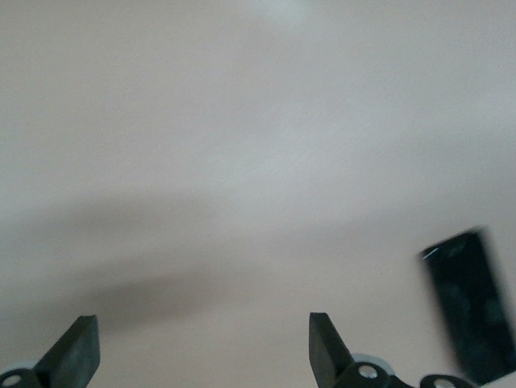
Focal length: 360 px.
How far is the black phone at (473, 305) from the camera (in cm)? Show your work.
True span ≈ 16.3 cm
Edge pixels: (450, 239), (498, 377)
Span in the image = √((498 - 450)² + (377 - 239)²) = 146 px
Distance from the camera = focal length · true span / span in the image = 360 · 16.3 / 146 = 40.2 cm
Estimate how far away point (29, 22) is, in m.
0.312
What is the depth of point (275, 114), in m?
0.346
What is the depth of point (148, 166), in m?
0.331
